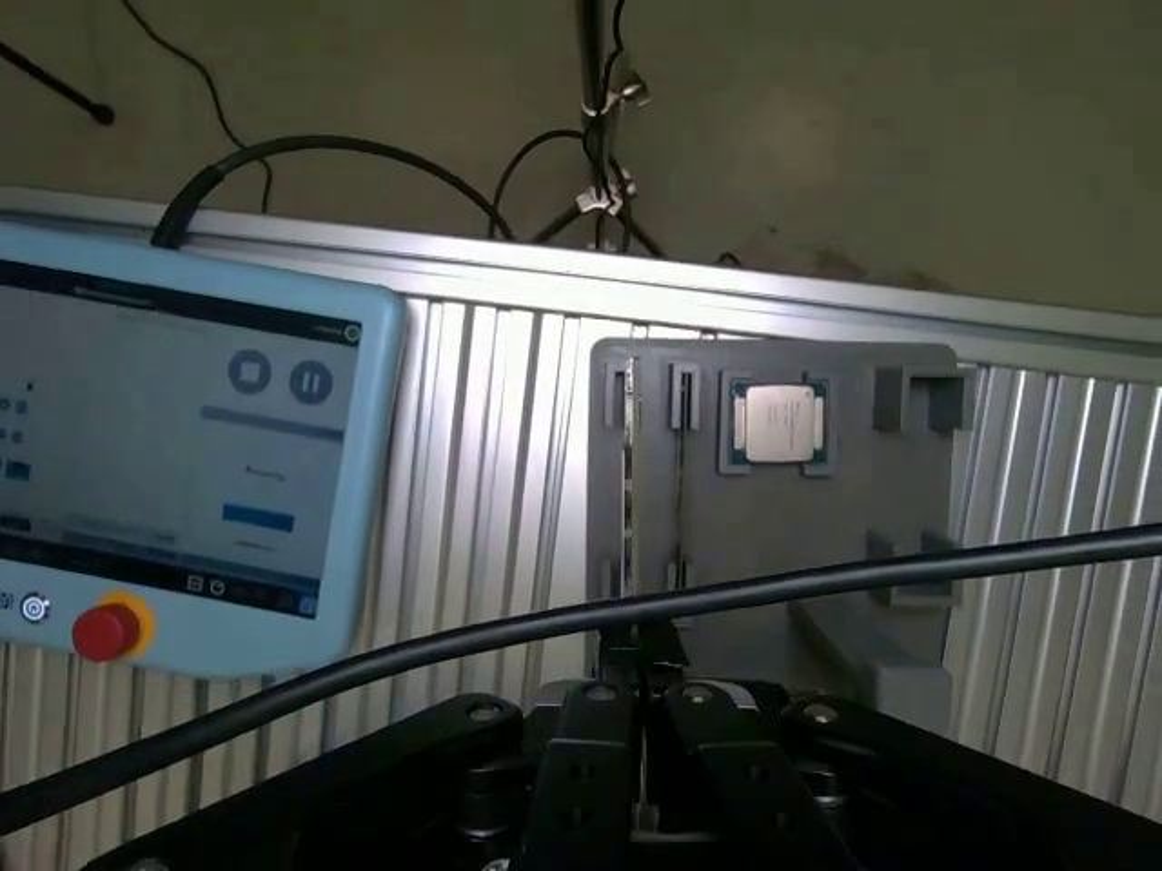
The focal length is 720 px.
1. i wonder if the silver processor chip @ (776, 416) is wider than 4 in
no
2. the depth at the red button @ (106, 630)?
14.6 in
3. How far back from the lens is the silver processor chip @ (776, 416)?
15.5 in
